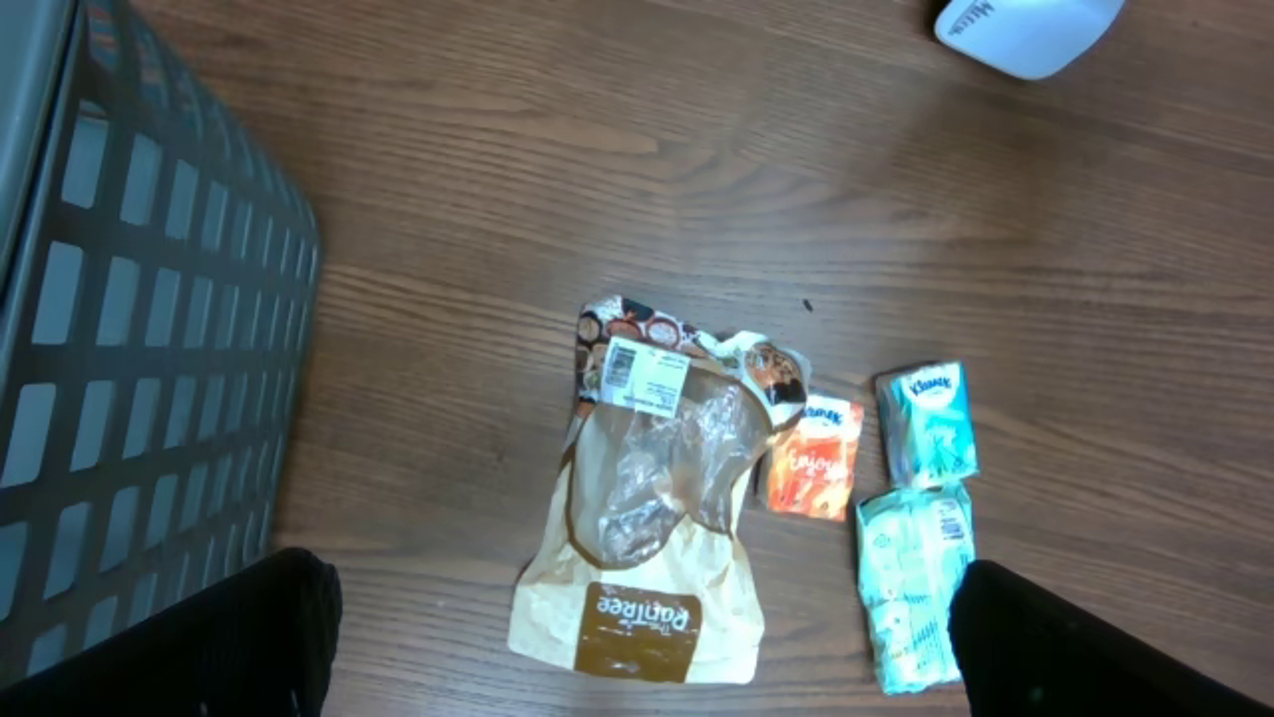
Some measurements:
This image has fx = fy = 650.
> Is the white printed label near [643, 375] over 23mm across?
Yep
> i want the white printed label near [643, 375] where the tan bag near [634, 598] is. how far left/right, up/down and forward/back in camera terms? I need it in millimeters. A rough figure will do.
6 to the left / 129 down / 2 back
